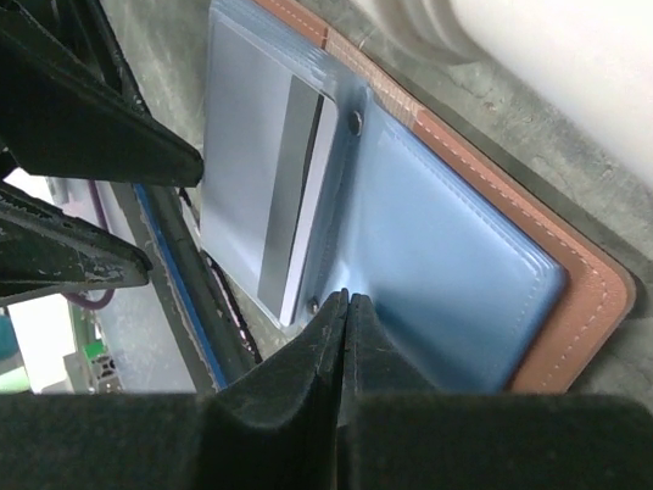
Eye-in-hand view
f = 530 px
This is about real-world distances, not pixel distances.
As the crow flies, point <10, 321> to point <492, 262> is 111.0 inches.
Of the two, point <79, 329> and point <168, 465>, the farther is point <79, 329>.
Between point <10, 321> and point <111, 154>, the one that comes first in depth is point <111, 154>.
